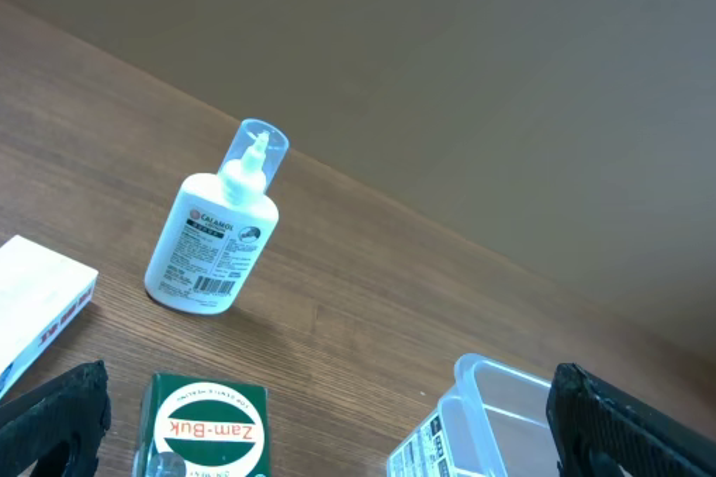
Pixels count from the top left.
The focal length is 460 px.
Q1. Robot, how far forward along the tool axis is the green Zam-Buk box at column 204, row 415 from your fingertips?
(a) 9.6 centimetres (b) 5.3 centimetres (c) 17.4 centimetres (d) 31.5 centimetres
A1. (a) 9.6 centimetres

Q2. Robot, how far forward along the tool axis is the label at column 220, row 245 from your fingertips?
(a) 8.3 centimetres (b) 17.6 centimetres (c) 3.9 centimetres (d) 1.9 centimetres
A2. (b) 17.6 centimetres

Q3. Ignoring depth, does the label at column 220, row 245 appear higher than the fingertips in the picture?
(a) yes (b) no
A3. (a) yes

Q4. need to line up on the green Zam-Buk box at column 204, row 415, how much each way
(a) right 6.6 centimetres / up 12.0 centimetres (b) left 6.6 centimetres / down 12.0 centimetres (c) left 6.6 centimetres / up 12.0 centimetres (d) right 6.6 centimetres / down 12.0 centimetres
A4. (b) left 6.6 centimetres / down 12.0 centimetres

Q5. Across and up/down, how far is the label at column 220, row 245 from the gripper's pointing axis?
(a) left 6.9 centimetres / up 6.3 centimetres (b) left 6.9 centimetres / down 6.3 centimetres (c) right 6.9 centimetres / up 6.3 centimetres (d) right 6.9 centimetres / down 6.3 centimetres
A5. (b) left 6.9 centimetres / down 6.3 centimetres

